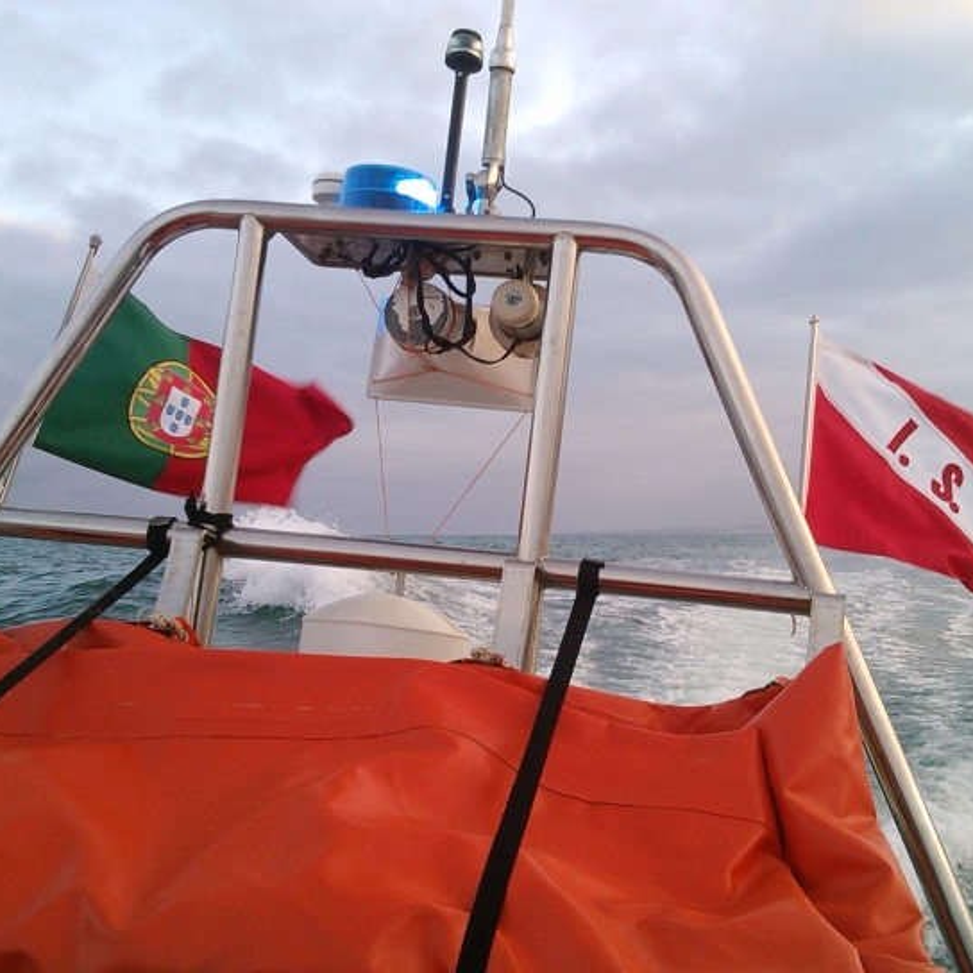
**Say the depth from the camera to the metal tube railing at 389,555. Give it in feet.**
About 6 feet from the camera.

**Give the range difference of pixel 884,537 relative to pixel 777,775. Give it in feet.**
3 feet farther.

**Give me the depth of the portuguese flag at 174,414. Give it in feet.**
I'd estimate 8 feet.

